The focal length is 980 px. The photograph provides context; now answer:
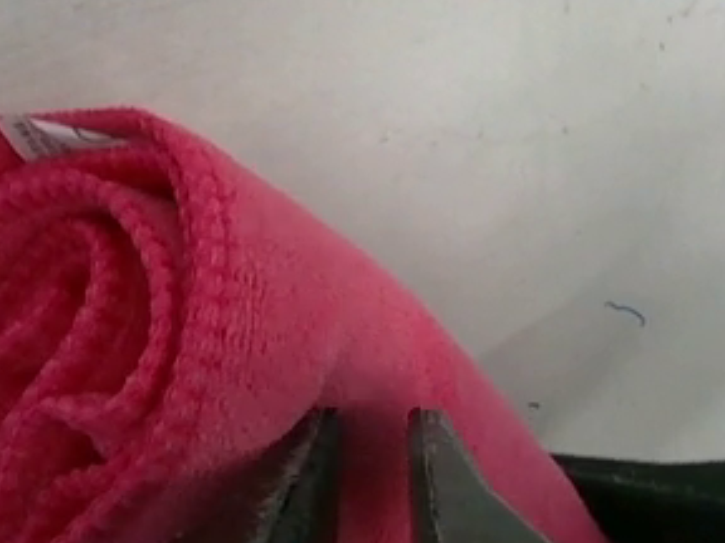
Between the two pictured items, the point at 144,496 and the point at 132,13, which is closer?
the point at 144,496

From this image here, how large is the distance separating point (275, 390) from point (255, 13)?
8.5 cm

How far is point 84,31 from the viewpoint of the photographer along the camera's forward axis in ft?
0.546

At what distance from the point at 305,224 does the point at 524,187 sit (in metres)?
0.117

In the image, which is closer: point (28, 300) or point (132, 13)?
point (28, 300)

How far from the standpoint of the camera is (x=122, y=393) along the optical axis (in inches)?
4.97

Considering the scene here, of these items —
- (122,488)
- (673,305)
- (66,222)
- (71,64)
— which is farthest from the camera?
(673,305)

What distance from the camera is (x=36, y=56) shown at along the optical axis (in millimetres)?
163

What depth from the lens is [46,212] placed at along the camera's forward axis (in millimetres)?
145

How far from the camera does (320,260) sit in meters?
0.142

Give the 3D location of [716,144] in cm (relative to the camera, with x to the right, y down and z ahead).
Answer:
(11.2, -4.0, 30.3)

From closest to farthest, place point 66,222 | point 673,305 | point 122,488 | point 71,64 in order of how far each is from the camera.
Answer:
point 122,488 → point 66,222 → point 71,64 → point 673,305

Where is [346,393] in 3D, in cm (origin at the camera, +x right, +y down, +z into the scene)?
(-0.2, 1.8, 14.5)

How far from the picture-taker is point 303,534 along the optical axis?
0.325 feet

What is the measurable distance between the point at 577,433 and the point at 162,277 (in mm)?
188

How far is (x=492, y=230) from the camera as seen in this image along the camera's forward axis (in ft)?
0.800

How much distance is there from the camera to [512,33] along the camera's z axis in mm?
232

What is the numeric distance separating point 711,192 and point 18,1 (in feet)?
0.738

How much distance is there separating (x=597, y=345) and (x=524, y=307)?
38 mm

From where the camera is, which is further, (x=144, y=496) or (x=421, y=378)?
(x=421, y=378)

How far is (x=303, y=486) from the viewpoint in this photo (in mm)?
110

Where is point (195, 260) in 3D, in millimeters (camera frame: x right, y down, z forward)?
(-21, -1, 128)

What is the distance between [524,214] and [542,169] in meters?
0.013
